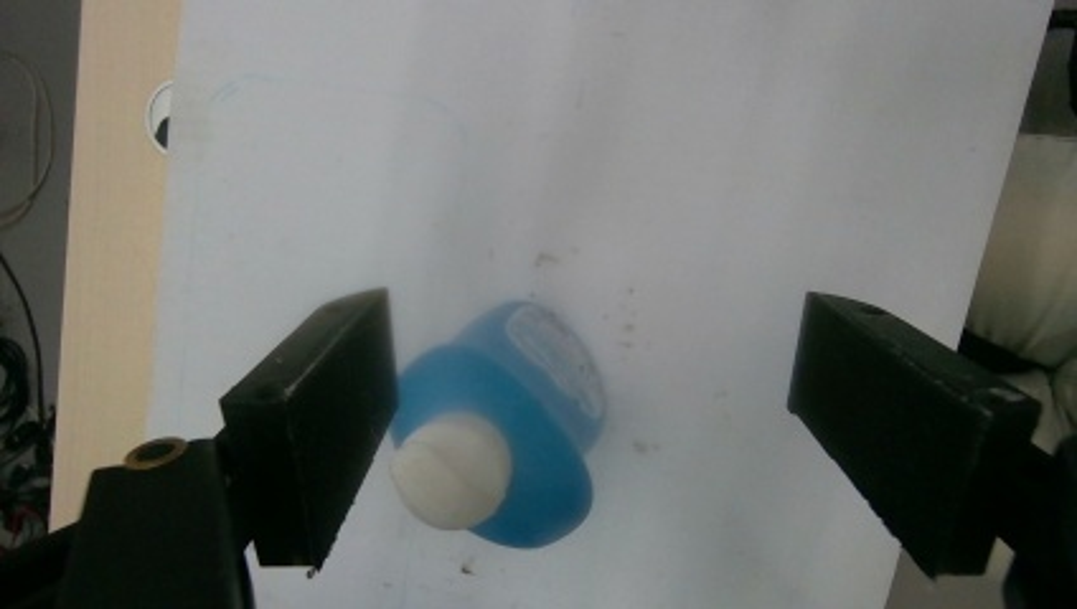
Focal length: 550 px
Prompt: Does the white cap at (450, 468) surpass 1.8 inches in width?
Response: no

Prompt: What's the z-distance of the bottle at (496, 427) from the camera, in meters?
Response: Roughly 0.169 meters.

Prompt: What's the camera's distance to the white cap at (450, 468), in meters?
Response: Looks like 0.150 meters.

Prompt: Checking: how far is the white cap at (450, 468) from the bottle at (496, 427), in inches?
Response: Best guess: 0.9 inches.

